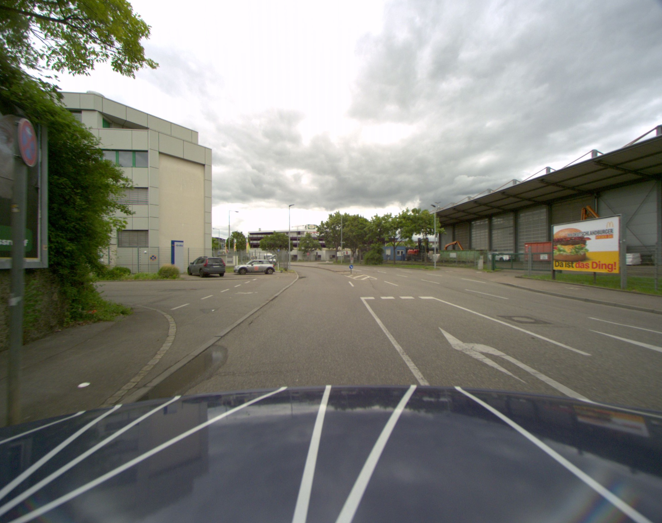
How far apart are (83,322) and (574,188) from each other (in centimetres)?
4151

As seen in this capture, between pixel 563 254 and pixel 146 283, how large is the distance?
996 inches

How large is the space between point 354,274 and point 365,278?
435 cm

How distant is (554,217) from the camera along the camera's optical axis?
107ft

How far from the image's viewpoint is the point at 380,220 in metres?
41.0

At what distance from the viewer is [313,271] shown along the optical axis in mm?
32187

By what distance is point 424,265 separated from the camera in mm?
33370

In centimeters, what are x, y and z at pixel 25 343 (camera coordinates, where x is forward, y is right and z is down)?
(431, -527, 142)

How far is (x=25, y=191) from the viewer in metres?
4.25

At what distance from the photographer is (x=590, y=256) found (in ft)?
41.4

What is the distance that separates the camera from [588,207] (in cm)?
2675

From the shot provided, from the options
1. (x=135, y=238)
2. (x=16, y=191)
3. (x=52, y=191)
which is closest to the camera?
(x=16, y=191)

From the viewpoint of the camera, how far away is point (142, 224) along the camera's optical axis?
76.6 feet

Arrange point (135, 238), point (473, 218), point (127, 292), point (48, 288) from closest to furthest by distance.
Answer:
point (48, 288) < point (127, 292) < point (135, 238) < point (473, 218)

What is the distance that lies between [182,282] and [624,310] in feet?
69.7

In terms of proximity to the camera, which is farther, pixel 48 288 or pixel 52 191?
pixel 52 191

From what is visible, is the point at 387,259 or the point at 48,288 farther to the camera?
the point at 387,259

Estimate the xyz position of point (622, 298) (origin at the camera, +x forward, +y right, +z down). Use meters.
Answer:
(9.25, 10.65, 1.33)

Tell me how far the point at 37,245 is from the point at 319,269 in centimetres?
3137

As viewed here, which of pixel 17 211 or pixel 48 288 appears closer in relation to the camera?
pixel 17 211

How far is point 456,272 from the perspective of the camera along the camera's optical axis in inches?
884

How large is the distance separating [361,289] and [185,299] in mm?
7748

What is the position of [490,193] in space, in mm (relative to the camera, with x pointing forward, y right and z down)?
(34295, 21762, -9179)
